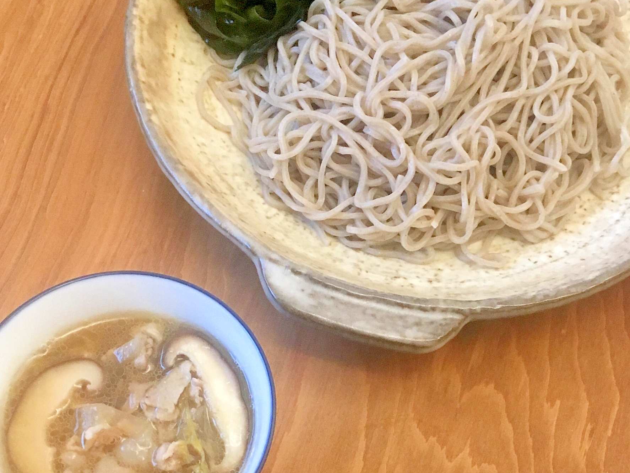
depth reading for the napa cabbage piece at (199, 453) - 298 mm
nearest to cam (the pile of soba noodle at (443, 93)|the mushroom cap slice at (216, 395)) - The mushroom cap slice
the point at (75, 121) depth - 416 mm
the point at (13, 182) z distance from camera - 398 mm
the point at (618, 301) depth from viewpoint - 399 mm
